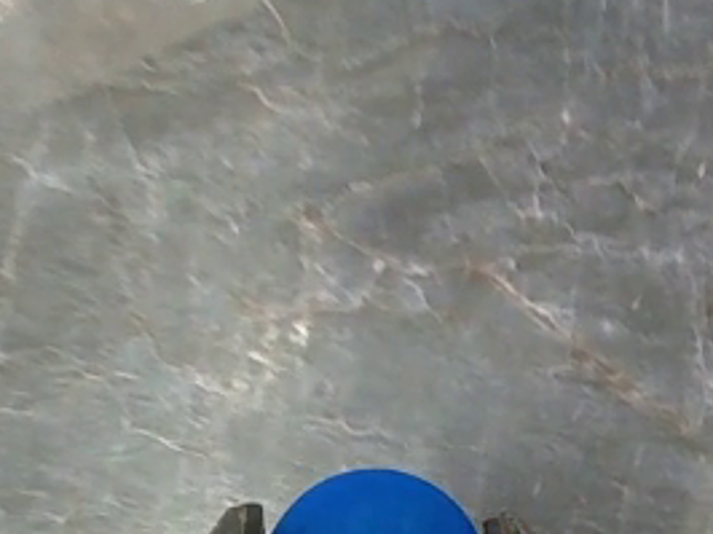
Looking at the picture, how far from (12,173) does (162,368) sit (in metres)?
0.052

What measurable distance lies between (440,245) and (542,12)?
4.7 centimetres

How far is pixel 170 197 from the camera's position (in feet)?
0.695

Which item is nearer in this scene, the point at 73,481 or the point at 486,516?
the point at 486,516

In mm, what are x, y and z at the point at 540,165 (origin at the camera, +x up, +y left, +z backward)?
(18, -34, -196)

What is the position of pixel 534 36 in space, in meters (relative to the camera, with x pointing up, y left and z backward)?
(0.042, -0.033, -0.199)

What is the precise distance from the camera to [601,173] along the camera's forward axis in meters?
0.193

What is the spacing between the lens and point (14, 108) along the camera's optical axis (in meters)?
0.223

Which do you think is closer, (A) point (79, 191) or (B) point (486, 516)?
(B) point (486, 516)

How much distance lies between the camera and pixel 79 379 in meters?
0.211

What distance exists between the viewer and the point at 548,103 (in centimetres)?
19.7

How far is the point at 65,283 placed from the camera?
0.215 m

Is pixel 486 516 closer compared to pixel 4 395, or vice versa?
pixel 486 516

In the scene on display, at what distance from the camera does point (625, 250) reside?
18.9 cm

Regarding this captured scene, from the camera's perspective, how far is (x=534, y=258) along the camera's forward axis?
0.193m

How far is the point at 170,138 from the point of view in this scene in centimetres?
21.4

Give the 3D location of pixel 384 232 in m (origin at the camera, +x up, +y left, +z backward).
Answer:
(0.006, -0.005, -0.201)

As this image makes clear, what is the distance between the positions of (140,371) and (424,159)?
0.226 ft

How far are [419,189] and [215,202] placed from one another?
1.59 inches

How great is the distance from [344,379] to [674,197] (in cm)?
6.9

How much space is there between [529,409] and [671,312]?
3.1 cm
